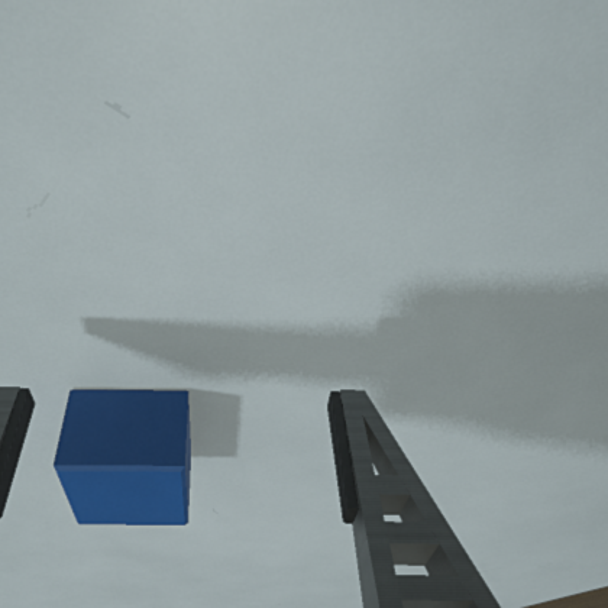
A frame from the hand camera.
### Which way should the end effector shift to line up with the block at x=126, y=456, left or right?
Left

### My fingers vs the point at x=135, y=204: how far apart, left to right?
0.8 centimeters left

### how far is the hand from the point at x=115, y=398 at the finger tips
~4.0 centimeters

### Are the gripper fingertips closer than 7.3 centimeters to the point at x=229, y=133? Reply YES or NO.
YES

